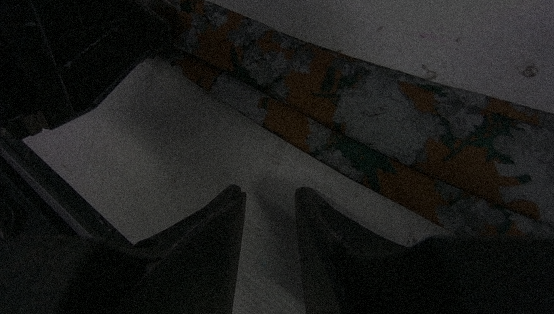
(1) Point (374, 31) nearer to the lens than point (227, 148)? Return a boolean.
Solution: True
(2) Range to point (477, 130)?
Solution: 11.2 cm.
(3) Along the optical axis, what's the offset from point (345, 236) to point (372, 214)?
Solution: 5.9 cm.
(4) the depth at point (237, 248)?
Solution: 12.7 cm.
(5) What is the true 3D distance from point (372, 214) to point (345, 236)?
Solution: 6.5 cm.
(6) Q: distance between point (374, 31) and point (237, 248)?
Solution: 12.4 cm.
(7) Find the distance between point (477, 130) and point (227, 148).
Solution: 12.5 cm.
